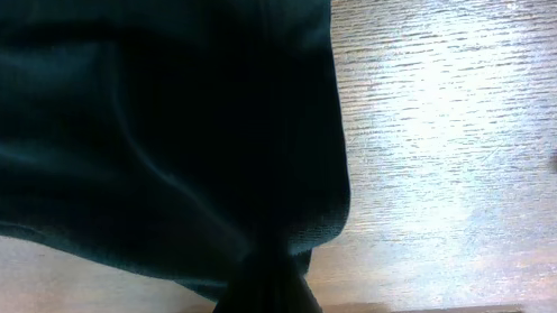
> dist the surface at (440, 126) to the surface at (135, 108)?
12.5 centimeters
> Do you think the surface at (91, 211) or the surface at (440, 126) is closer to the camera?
the surface at (440, 126)
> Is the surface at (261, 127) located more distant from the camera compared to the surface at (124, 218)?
no
